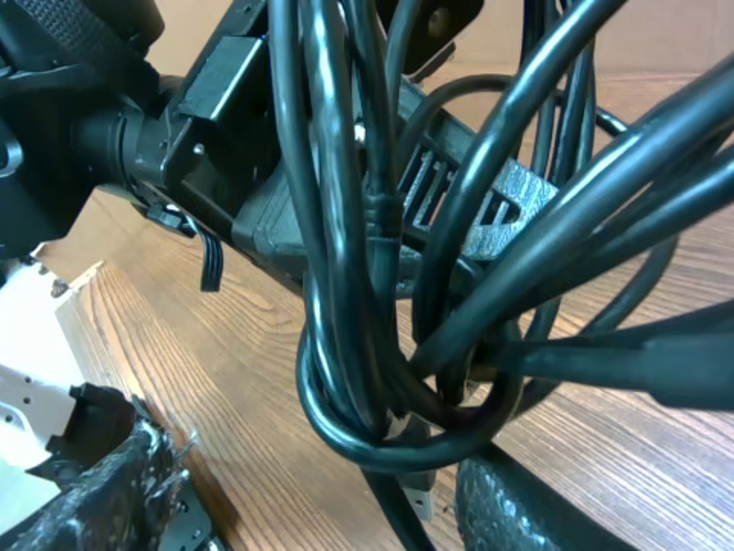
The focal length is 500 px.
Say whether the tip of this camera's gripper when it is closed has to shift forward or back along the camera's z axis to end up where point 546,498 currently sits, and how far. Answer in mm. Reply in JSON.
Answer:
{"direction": "back", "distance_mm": 24}

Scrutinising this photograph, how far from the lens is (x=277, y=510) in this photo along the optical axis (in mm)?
464

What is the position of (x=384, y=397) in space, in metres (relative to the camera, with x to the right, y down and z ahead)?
(0.003, 0.021, 0.087)

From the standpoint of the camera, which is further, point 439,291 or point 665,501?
point 665,501

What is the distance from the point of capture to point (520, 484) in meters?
0.073

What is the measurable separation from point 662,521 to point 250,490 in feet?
1.141

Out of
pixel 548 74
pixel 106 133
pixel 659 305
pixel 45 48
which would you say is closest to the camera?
pixel 548 74

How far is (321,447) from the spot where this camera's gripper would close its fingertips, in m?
0.421

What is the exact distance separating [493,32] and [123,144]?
29.76 inches

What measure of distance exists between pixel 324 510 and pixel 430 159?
398 millimetres

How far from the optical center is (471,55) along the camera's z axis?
0.857 m

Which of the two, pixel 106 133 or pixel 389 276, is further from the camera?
pixel 106 133

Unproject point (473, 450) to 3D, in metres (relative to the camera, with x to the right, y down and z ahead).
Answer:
(0.018, 0.031, 0.089)

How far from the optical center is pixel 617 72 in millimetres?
695

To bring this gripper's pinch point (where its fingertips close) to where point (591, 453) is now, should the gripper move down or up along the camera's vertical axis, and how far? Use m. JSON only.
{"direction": "down", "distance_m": 0.104}

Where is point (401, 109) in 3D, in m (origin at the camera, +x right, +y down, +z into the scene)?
(0.010, -0.047, 0.142)

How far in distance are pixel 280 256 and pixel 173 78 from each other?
0.098 m

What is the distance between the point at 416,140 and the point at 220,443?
494 mm

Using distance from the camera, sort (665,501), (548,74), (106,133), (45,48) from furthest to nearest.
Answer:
(665,501) → (106,133) → (45,48) → (548,74)

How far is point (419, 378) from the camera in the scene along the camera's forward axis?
0.091 metres

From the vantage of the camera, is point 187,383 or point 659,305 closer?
point 659,305

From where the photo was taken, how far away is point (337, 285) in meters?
0.080

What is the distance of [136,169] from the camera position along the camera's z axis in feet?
0.431

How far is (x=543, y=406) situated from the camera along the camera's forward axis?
0.438m

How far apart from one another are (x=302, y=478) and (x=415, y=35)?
1.369 feet

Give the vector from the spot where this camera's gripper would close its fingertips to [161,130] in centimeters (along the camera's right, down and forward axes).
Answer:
(-4.6, -7.3, 3.2)

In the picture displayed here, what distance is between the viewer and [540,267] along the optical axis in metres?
0.078
